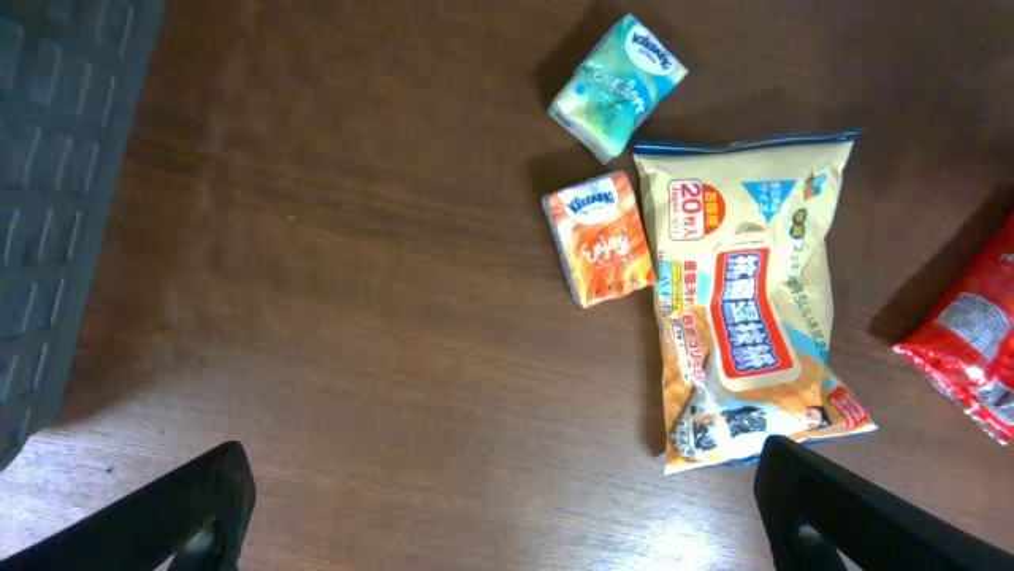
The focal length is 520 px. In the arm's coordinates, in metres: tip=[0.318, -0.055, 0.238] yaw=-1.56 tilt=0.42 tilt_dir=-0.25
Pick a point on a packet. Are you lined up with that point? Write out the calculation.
Packet: at (628, 73)
Going straight down, the gripper lands at: (465, 316)
Offset right in the picture ≈ 0.096 m
Offset up in the picture ≈ 0.149 m
Picture right, in the arm's axes = (cos(yaw), sin(yaw)) = (cos(-1.56), sin(-1.56)) = (0.011, -1.000)
Picture up, in the arm's axes = (-sin(yaw), cos(yaw)) = (1.000, 0.011)
Move = offset right * picture right + offset up * picture up = 0.096 * (0.011, -1.000) + 0.149 * (1.000, 0.011) = (0.150, -0.094) m
New position = tip + move = (0.318, -0.055) + (0.150, -0.094) = (0.468, -0.149) m
Distance to move = sqrt(0.150^2 + (-0.094)^2) = 0.177 m
Lined up (within 0.02 m)? 0.177 >= 0.02, so no
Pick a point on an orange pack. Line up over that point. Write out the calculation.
Orange pack: at (593, 214)
Going straight down, the gripper lands at: (465, 316)
Offset right in the picture ≈ 0.076 m
Offset up in the picture ≈ 0.064 m
Picture right, in the arm's axes = (cos(yaw), sin(yaw)) = (cos(-1.56), sin(-1.56)) = (0.011, -1.000)
Picture up, in the arm's axes = (-sin(yaw), cos(yaw)) = (1.000, 0.011)
Move = offset right * picture right + offset up * picture up = 0.076 * (0.011, -1.000) + 0.064 * (1.000, 0.011) = (0.065, -0.075) m
New position = tip + move = (0.318, -0.055) + (0.065, -0.075) = (0.383, -0.130) m
Distance to move = sqrt(0.065^2 + (-0.075)^2) = 0.099 m
Lined up already (within 0.02 m)? 0.099 >= 0.02, so no
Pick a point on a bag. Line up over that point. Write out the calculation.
Bag: at (959, 348)
Going straight down, the gripper lands at: (465, 316)
Offset right in the picture ≈ 0.337 m
Offset up in the picture ≈ -0.022 m
Picture right, in the arm's axes = (cos(yaw), sin(yaw)) = (cos(-1.56), sin(-1.56)) = (0.011, -1.000)
Picture up, in the arm's axes = (-sin(yaw), cos(yaw)) = (1.000, 0.011)
Move = offset right * picture right + offset up * picture up = 0.337 * (0.011, -1.000) + (-0.022) * (1.000, 0.011) = (-0.018, -0.337) m
New position = tip + move = (0.318, -0.055) + (-0.018, -0.337) = (0.300, -0.392) m
Distance to move = sqrt((-0.018)^2 + (-0.337)^2) = 0.337 m
Lined up already (within 0.02 m)? 0.337 >= 0.02, so no
